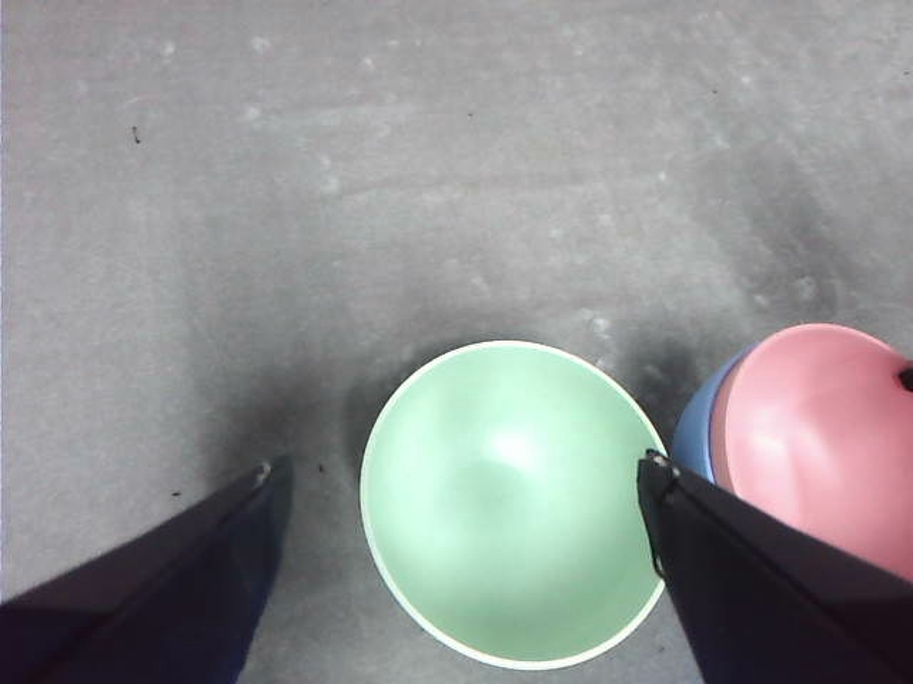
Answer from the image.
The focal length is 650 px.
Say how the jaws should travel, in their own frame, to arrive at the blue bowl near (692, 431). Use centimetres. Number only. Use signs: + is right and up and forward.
10.6, -7.5, 15.8
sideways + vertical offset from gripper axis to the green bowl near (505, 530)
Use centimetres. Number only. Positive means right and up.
2.1, -14.8
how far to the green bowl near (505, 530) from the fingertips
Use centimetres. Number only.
23.4
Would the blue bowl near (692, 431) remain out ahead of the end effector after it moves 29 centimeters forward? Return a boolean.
False
